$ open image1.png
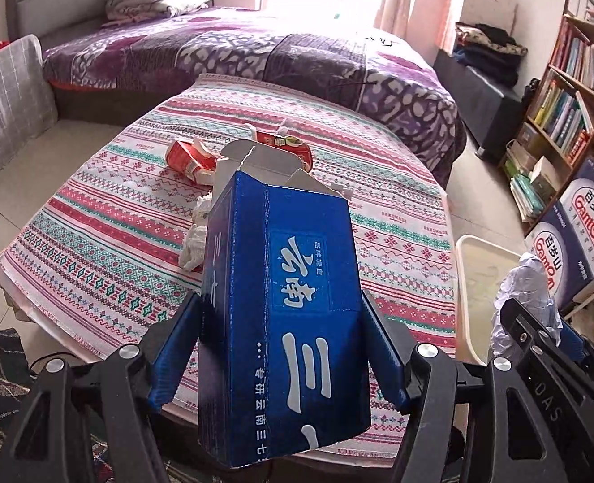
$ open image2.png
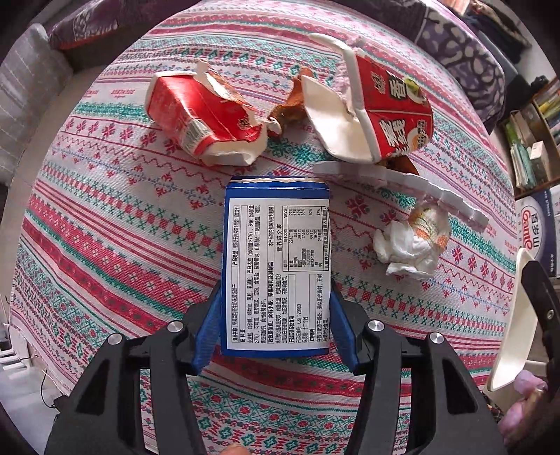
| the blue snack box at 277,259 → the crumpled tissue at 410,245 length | 7.7 centimeters |
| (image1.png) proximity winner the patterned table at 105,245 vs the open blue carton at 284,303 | The open blue carton |
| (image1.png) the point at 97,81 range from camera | 70.0 centimeters |
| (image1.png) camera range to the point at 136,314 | 24.2 centimeters |
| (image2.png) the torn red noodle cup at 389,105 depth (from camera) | 9.3 centimeters |
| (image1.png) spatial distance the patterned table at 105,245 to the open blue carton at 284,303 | 29.8 centimeters |
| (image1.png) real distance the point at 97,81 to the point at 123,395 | 114.2 centimeters |
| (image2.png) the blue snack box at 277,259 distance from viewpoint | 10.7 centimeters |
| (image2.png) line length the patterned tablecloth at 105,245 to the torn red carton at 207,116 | 11.7 centimeters |
